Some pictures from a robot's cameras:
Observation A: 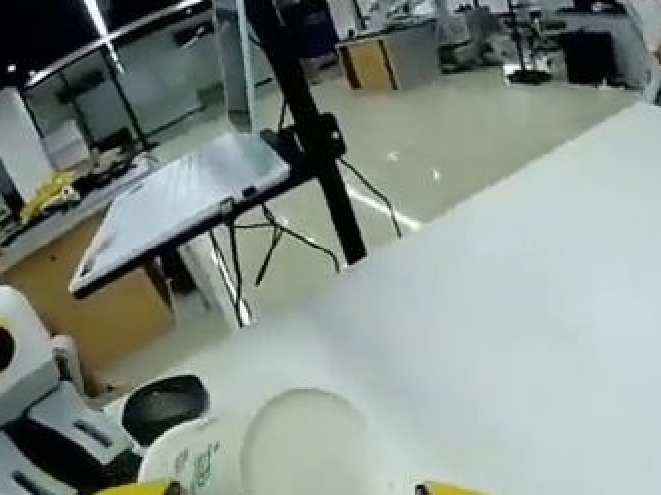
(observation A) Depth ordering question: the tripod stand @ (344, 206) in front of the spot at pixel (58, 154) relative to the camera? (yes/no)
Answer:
Yes.
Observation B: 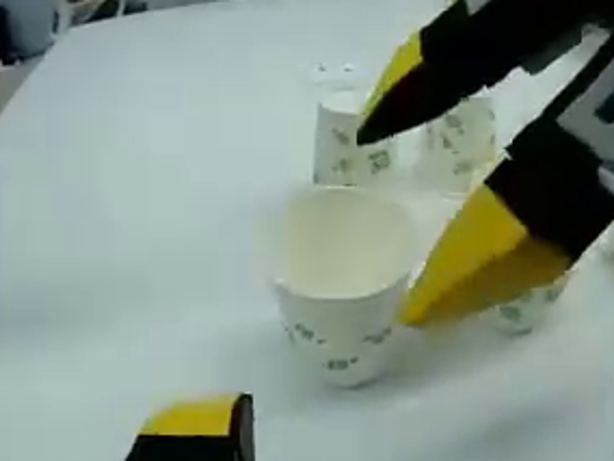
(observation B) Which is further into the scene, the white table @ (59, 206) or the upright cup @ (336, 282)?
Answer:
The white table.
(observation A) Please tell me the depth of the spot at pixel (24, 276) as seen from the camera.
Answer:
4.6 ft.
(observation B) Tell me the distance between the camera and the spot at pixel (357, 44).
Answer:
2.2 ft.
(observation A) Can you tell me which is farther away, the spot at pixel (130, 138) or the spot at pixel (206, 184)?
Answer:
The spot at pixel (130, 138).
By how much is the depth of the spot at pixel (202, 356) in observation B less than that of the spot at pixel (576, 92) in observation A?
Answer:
9.6 ft.
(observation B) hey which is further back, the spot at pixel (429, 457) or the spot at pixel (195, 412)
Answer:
The spot at pixel (429, 457).
